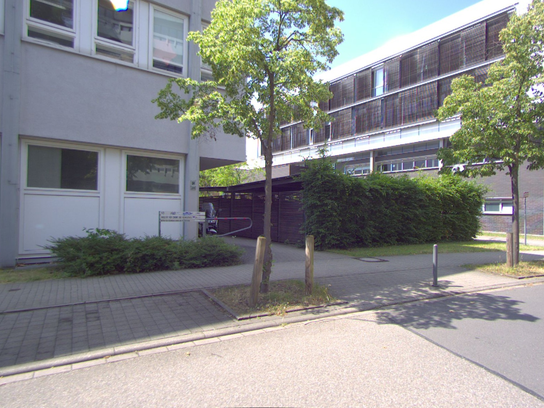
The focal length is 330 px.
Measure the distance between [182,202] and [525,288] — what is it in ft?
29.4

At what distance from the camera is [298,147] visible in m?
42.9

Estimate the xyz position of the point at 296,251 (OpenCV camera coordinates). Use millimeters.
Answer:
(753, 1444, 10530)

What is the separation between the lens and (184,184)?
414 inches

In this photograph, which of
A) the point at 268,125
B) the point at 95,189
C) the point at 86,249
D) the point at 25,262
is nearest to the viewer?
the point at 268,125

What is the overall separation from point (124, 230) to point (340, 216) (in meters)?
7.32

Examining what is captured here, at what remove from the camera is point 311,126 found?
18.2ft

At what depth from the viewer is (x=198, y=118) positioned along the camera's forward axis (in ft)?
17.8

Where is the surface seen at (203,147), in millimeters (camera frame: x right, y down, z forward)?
(-2224, -1773, 10874)

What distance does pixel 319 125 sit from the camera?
5.36 m

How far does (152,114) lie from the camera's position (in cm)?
594

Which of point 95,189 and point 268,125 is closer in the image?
point 268,125

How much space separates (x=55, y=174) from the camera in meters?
8.74

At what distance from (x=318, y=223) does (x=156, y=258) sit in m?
6.04

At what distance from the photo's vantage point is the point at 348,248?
11524 mm

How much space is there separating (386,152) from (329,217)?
2506 centimetres

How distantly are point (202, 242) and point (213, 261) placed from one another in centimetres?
56

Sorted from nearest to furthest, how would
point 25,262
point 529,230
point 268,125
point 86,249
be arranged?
point 268,125 → point 86,249 → point 25,262 → point 529,230

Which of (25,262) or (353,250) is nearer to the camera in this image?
(25,262)

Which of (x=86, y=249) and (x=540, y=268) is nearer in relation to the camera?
(x=86, y=249)

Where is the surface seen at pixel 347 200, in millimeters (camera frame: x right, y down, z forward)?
(2728, -126, 12157)

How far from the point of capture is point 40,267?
7.57 m

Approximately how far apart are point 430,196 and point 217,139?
10.3 meters
